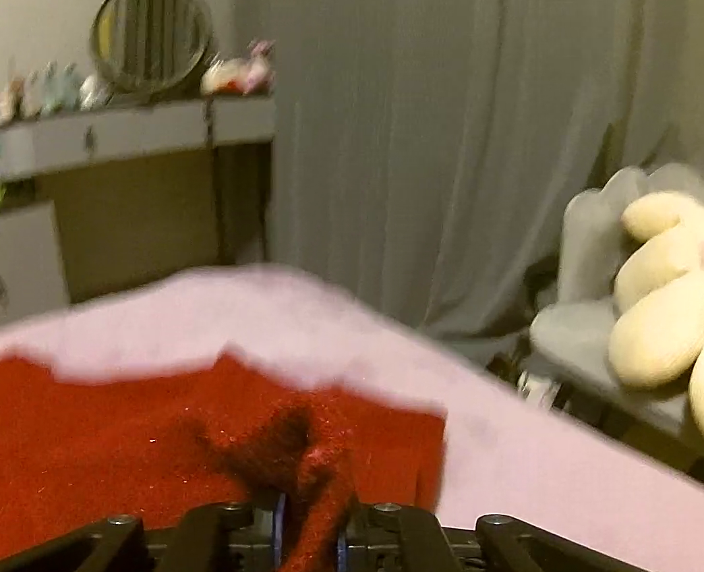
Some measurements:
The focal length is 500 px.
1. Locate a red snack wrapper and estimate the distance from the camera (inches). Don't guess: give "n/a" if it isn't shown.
n/a
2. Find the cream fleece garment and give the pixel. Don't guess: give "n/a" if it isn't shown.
n/a
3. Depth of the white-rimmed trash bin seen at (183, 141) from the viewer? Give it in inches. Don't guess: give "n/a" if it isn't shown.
n/a
